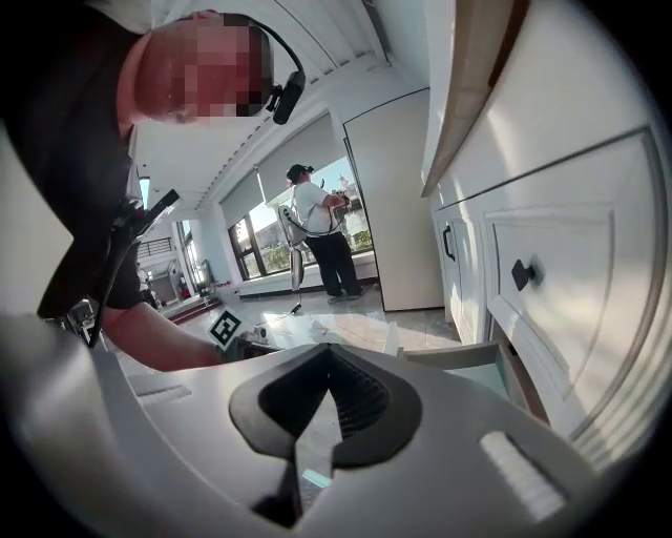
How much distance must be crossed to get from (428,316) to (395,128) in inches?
60.40

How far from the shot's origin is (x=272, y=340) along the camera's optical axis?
1317 millimetres

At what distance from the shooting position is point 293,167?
1565mm

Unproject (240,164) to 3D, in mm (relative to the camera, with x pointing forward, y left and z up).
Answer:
(2698, 1824, 2086)

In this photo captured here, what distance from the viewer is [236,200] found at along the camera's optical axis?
3326mm

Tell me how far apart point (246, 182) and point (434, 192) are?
3.691m

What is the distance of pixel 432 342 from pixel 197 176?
464.0 cm

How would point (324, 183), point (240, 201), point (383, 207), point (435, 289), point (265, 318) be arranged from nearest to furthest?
point (435, 289) → point (383, 207) → point (265, 318) → point (324, 183) → point (240, 201)

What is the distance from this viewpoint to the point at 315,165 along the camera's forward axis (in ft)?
7.273

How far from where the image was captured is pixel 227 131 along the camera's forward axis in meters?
1.909

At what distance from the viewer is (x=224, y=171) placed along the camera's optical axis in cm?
287.3

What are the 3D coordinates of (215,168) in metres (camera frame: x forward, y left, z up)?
(2.721, 2.498, 2.130)

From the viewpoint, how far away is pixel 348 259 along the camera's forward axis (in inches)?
65.51

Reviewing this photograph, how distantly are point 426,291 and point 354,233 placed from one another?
4.941 ft

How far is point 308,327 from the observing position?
141.4 centimetres

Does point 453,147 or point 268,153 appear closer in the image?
point 453,147

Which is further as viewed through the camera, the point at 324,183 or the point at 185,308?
the point at 185,308
